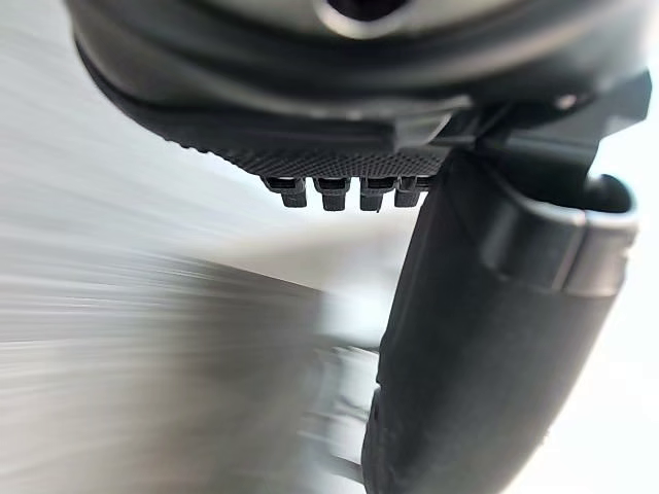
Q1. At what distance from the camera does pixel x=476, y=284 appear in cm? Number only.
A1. 5.9

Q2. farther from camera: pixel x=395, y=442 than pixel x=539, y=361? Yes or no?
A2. Yes

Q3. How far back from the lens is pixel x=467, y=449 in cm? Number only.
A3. 7.6

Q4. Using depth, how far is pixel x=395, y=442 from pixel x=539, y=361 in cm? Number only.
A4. 4.5

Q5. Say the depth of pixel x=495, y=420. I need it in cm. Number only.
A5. 7.1

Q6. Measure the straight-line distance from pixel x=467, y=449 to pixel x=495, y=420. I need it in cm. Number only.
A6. 1.2

